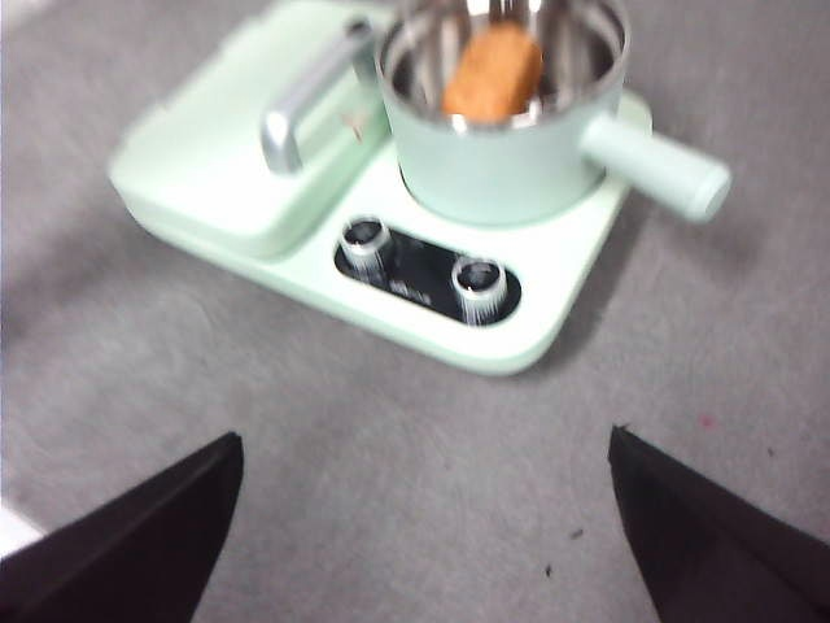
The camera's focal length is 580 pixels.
- the potato seen at column 492, row 74 offset from the jaw tips along pointing direction: 28.4 centimetres
- the potato seen at column 492, row 74 left-right offset from the gripper axis: right: 4.1 centimetres
